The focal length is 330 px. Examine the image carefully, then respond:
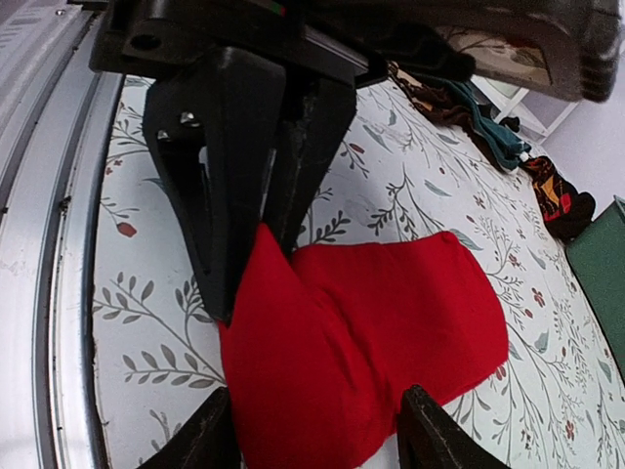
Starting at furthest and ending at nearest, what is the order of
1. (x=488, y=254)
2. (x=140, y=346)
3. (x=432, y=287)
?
(x=488, y=254) → (x=432, y=287) → (x=140, y=346)

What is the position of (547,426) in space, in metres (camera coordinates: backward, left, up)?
(-0.142, -0.140, -0.117)

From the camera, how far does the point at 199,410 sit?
75mm

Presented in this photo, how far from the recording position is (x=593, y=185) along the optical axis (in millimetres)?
490

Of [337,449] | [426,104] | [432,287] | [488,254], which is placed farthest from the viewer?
[426,104]

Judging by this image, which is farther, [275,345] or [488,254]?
[488,254]

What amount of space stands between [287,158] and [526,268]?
8.95 inches

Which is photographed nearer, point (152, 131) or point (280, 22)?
point (280, 22)

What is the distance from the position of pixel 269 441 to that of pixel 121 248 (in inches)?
3.42

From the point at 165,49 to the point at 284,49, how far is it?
3.1 cm

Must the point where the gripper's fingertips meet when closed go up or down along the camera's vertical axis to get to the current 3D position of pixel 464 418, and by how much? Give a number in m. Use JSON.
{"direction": "down", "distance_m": 0.034}

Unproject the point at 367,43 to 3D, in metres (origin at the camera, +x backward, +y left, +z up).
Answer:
(-0.064, -0.012, 0.041)

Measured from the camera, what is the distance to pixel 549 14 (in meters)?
0.029

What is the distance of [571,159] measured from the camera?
1.727 ft

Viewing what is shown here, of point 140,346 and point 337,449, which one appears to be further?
point 140,346

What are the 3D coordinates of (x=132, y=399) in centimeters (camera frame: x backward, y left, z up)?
(-8.5, 5.7, -5.2)

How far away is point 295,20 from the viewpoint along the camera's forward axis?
82mm

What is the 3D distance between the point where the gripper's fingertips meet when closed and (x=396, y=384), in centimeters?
3.6

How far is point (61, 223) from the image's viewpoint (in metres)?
0.106

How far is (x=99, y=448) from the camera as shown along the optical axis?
71mm

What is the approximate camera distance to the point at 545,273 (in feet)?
0.791

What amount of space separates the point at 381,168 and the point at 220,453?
0.623 feet

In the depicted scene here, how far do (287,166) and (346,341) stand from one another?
63 millimetres

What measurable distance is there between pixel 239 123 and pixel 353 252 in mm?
86

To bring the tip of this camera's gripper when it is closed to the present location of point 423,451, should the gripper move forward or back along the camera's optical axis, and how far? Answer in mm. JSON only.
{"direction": "back", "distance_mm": 22}

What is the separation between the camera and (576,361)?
0.191m

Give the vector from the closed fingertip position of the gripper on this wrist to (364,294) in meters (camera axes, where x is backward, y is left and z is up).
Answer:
(-0.041, -0.019, 0.027)
